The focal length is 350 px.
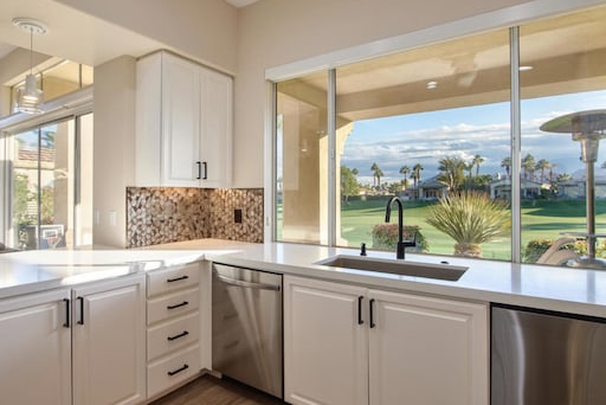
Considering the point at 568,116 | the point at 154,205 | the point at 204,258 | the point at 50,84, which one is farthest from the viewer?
the point at 50,84

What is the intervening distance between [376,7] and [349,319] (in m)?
2.08

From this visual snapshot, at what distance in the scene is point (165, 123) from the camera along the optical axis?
2581mm

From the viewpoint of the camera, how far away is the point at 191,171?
9.12ft

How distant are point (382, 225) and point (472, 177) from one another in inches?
27.1

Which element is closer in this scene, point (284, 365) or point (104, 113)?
point (284, 365)

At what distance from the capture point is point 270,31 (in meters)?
2.93

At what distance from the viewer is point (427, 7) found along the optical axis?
225 cm

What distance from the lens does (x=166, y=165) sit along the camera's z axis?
103 inches

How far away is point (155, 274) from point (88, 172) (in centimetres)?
204

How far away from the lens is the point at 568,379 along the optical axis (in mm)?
1455

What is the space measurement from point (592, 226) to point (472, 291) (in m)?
0.97

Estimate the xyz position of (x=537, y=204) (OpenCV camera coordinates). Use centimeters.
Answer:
(136, 0, 211)

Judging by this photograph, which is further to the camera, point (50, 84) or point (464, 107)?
point (50, 84)

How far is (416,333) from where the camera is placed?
173 centimetres

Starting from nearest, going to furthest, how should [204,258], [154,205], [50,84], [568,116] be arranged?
[568,116] < [204,258] < [154,205] < [50,84]

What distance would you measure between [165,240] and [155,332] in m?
1.02

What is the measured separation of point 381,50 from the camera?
241cm

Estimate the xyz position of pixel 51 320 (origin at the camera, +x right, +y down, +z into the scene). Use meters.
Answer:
(-1.22, 0.57, 1.65)

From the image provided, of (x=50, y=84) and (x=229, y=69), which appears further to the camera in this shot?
(x=50, y=84)

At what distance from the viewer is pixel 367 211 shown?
8.77ft

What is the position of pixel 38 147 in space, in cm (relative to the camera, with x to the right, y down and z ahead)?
(-357, -74, 445)

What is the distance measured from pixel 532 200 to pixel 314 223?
1.49 metres
